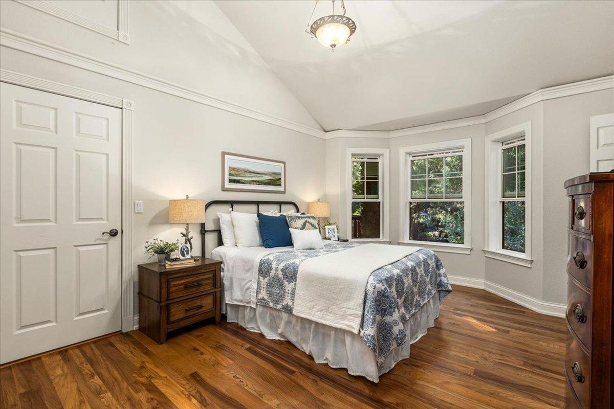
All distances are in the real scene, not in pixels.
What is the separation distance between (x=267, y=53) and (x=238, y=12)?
2.05ft

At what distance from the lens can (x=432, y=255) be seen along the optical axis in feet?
10.2

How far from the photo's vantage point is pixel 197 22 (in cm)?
347

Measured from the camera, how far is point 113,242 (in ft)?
9.21

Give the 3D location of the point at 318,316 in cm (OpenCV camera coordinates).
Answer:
(9, 87, 228)

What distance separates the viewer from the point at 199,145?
3494 mm

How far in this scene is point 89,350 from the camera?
2.48m

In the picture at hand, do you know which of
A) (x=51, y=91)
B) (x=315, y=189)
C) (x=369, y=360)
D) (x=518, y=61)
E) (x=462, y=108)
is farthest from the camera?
(x=315, y=189)

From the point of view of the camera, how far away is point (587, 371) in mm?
1009

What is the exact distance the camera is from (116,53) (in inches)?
111

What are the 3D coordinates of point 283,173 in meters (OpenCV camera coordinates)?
(-0.36, -0.48, 4.56)

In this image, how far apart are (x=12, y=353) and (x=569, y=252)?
371 cm

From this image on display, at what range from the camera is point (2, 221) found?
2.25 m

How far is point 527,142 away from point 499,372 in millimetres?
2797

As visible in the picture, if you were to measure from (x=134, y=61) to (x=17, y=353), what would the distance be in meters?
2.73

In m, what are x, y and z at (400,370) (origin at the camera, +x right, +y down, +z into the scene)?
(0.70, 1.25, 2.19)

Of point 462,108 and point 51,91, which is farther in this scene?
point 462,108

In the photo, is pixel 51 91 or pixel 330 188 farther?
pixel 330 188

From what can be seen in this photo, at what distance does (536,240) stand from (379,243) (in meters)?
2.28

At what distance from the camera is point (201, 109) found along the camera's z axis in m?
3.52

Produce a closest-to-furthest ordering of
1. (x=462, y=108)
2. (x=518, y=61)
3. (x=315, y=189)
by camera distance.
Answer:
(x=518, y=61) < (x=462, y=108) < (x=315, y=189)

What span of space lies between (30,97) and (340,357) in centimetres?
321

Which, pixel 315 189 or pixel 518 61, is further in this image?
pixel 315 189
